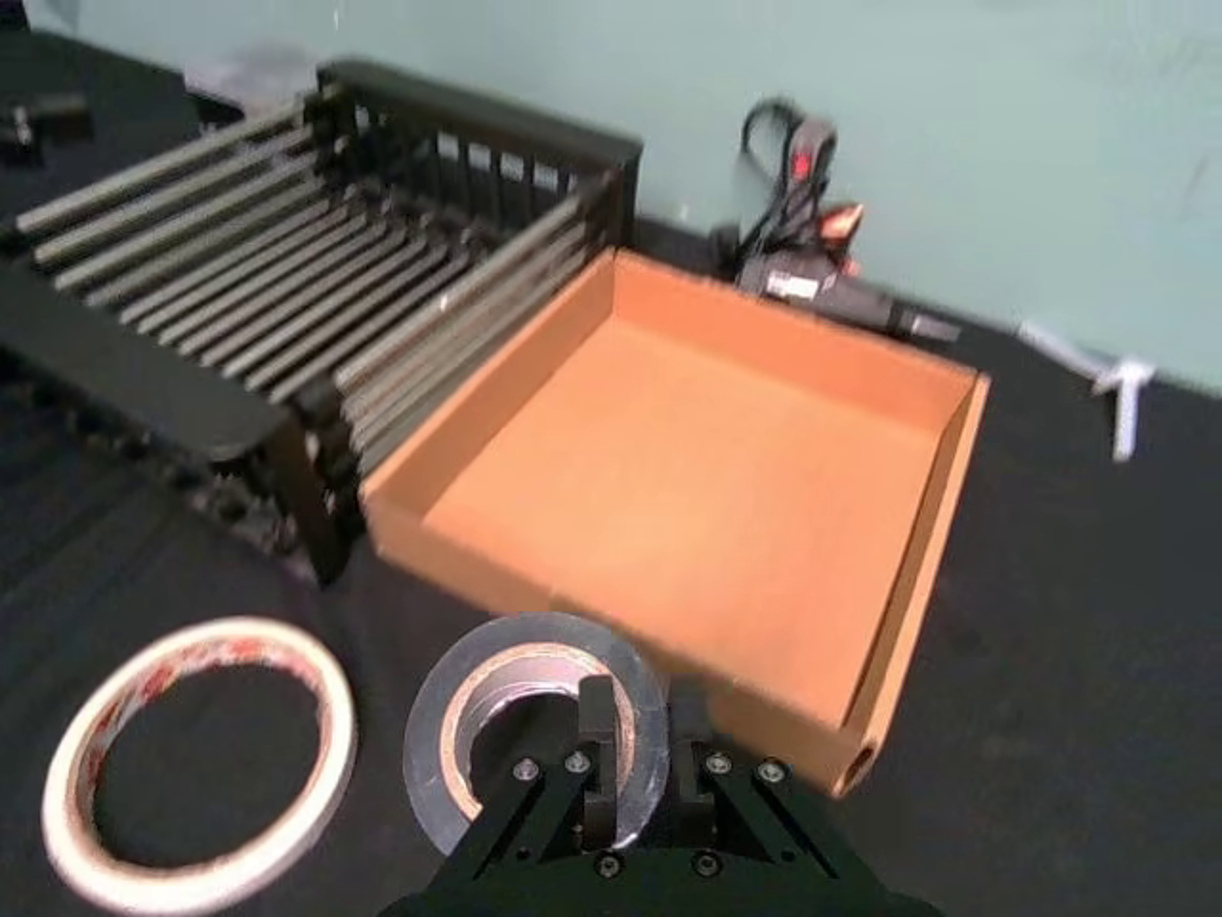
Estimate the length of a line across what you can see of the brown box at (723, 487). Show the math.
True span ≈ 20.3 cm
Edge pixels: (487, 363), (928, 595)
Span in pixels = sqrt((928 - 487)^2 + (595 - 363)^2) = 498 px
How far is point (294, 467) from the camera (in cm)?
24.9
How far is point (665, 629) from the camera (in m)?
0.289
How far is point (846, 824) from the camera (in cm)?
24.3
